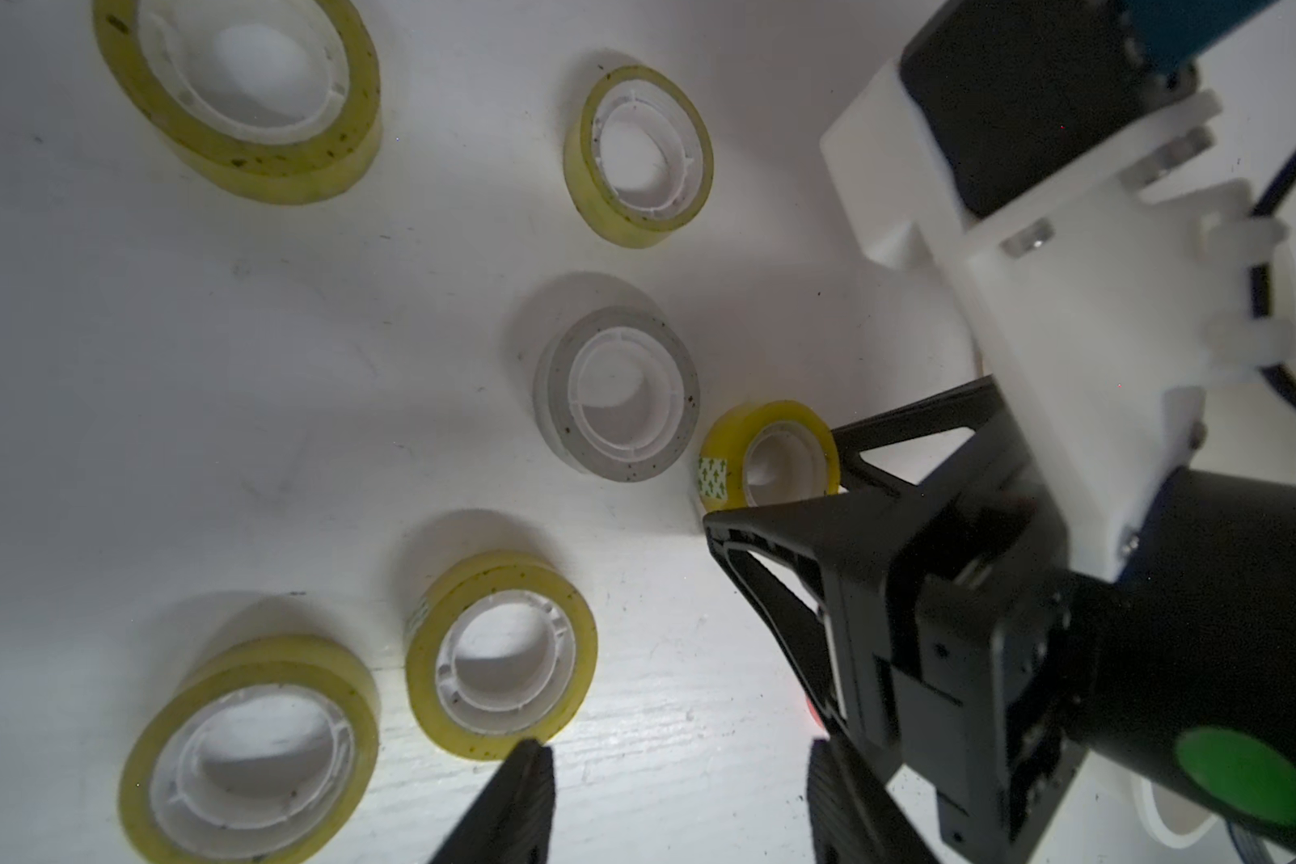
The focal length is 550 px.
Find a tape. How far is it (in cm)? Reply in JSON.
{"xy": [250, 766], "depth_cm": 13.1}
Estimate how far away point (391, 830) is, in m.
0.145
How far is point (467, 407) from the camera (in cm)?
15.1
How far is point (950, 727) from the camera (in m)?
0.093
